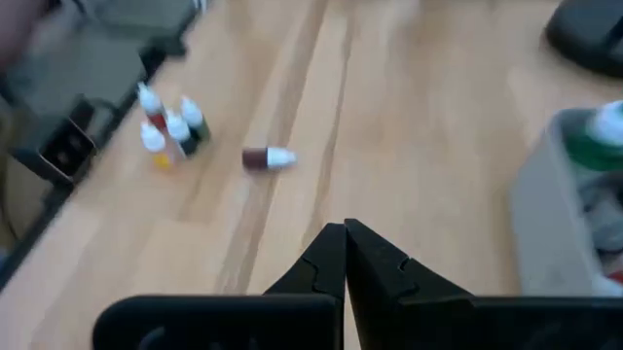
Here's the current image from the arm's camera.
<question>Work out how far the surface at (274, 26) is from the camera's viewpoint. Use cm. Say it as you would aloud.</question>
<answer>forty-four centimetres</answer>
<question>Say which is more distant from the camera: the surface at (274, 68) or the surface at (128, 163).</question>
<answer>the surface at (274, 68)</answer>
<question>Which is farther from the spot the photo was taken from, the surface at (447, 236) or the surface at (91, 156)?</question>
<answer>the surface at (91, 156)</answer>
